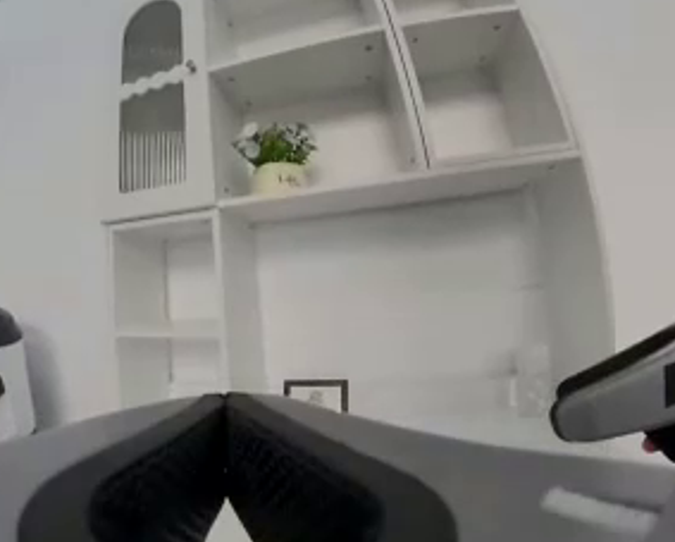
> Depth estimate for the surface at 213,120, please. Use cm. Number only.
66.9
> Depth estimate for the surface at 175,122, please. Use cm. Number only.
66.2
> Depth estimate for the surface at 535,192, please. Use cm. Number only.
83.0
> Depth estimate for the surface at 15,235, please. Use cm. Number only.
99.1
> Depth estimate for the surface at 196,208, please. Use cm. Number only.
66.3
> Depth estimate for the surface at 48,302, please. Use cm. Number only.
96.5
